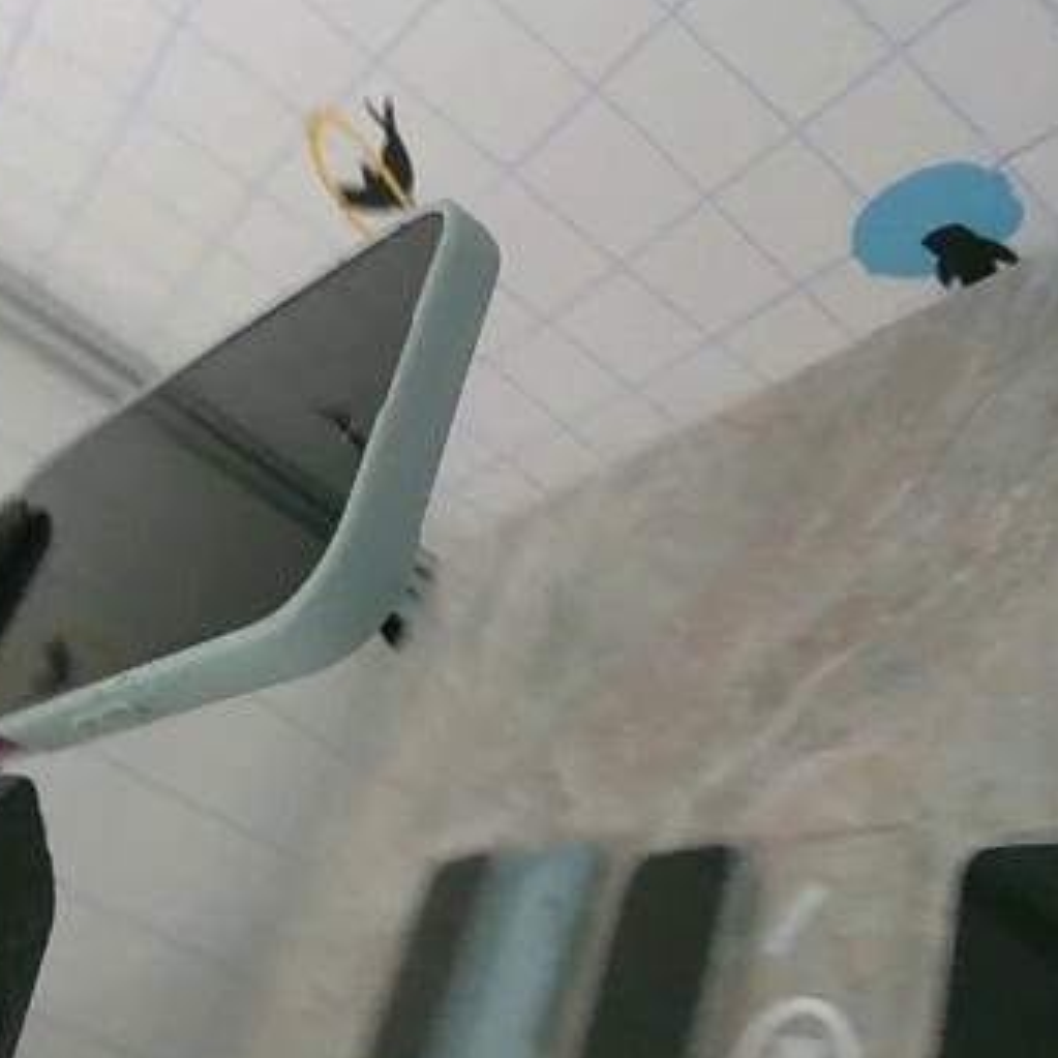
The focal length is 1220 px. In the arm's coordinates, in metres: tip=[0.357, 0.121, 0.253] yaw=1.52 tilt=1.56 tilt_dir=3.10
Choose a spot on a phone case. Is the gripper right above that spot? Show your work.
Phone case: at (442, 380)
Spot straight below the gripper: right of the image
Gap right in the image ≈ -0.008 m
Gap up in the image ≈ 0.071 m
Image right, in the arm's axes = (cos(yaw), sin(yaw)) = (cos(1.52), sin(1.52)) = (0.051, 0.999)
Image up, in the arm's axes = (-sin(yaw), cos(yaw)) = (-0.999, 0.051)
Move = gap right × image right + gap up × image up = -0.008 × (0.051, 0.999) + 0.071 × (-0.999, 0.051) = (-0.071, -0.004) m
Goal = tip + move = (0.357, 0.121) + (-0.071, -0.004) = (0.286, 0.117) m
Distance to move = √((-0.071)² + (-0.004)²) = 0.071 m
Lined up (within 0.02 m)? 0.071 ≥ 0.02, so no
